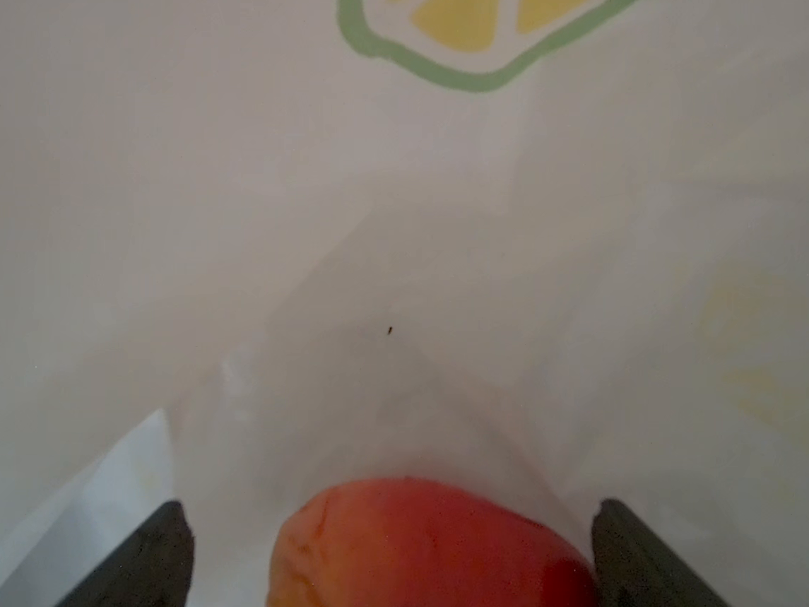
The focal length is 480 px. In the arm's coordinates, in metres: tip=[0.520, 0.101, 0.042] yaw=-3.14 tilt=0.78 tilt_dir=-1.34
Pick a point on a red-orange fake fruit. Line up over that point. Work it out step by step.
Red-orange fake fruit: pixel (432, 578)
Going straight down, the gripper lands at: (386, 527)
Offset right in the image ≈ 0.010 m
Offset up in the image ≈ -0.006 m
Image right, in the arm's axes = (cos(yaw), sin(yaw)) = (cos(-3.14), sin(-3.14)) = (-1.000, -0.002)
Image up, in the arm's axes = (-sin(yaw), cos(yaw)) = (0.002, -1.000)
Move = offset right × image right + offset up × image up = 0.010 × (-1.000, -0.002) + (-0.006) × (0.002, -1.000) = (-0.010, 0.006) m
Target = tip + move = (0.520, 0.101) + (-0.010, 0.006) = (0.510, 0.107) m
Distance to move = √((-0.010)² + 0.006²) = 0.012 m
Lined up before moving (within 0.02 m)? 0.012 < 0.02, so yes
